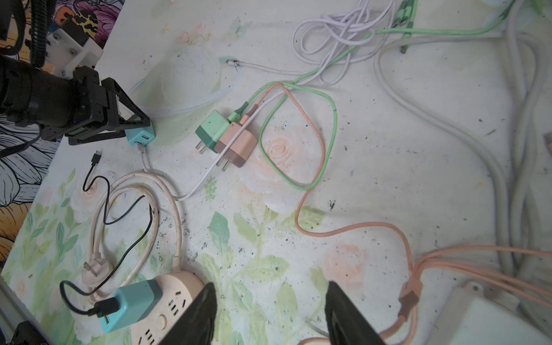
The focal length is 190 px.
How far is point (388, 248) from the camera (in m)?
0.198
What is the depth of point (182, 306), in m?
0.227
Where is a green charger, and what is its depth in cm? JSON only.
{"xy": [215, 125], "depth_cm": 27.4}
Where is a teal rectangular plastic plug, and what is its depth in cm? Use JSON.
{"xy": [139, 296], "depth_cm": 21.5}
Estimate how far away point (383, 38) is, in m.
0.247
